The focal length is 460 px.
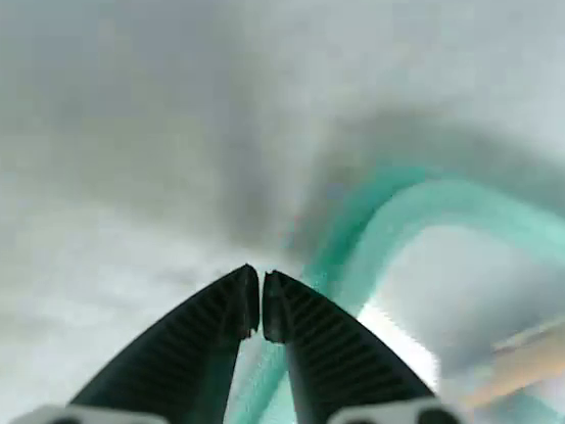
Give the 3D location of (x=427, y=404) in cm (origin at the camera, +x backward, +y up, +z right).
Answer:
(-7.8, -3.3, 2.5)

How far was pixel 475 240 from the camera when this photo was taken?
15.5 centimetres

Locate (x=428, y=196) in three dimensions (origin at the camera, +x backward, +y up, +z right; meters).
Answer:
(-0.147, 0.005, 0.047)

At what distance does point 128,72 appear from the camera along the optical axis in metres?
0.126

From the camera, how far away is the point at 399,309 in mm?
162

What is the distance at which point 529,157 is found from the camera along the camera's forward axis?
0.485 ft

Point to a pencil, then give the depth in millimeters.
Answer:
(554, 343), 177 millimeters

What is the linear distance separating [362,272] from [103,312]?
85mm

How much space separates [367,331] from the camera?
0.105m

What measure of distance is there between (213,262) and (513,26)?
4.48 inches

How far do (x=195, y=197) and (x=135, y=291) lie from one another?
0.037m

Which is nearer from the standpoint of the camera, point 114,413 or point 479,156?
point 114,413

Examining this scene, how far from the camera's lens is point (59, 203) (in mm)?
136

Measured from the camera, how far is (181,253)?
14.7 centimetres

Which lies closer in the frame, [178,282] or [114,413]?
[114,413]

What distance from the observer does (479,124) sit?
0.142 metres

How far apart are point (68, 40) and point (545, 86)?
0.448ft
